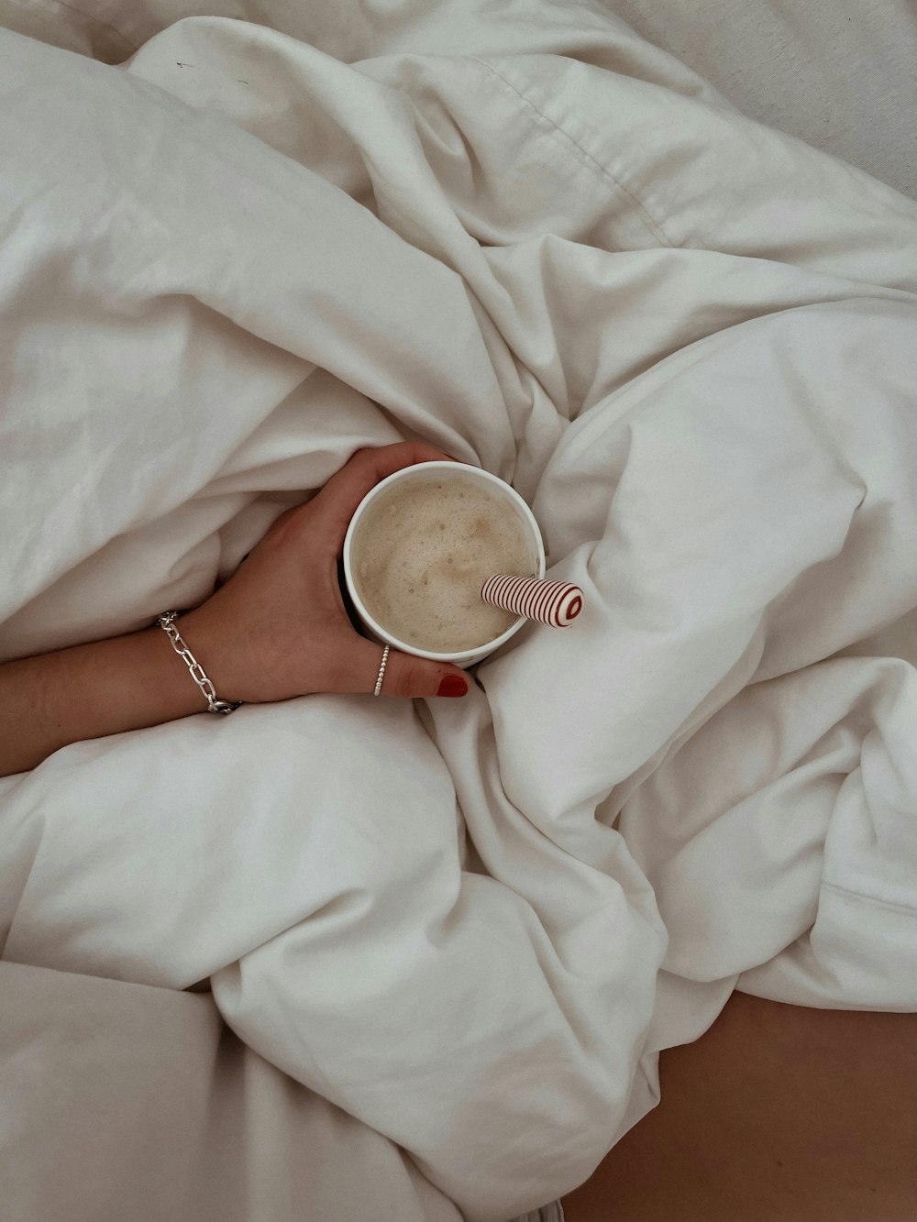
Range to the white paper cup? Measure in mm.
536 millimetres.

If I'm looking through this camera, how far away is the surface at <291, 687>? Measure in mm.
544 millimetres.

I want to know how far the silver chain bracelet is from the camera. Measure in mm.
547 millimetres.

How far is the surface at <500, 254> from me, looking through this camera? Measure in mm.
572 millimetres.

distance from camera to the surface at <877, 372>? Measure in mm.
532 millimetres.

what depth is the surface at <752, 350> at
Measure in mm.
536 millimetres.

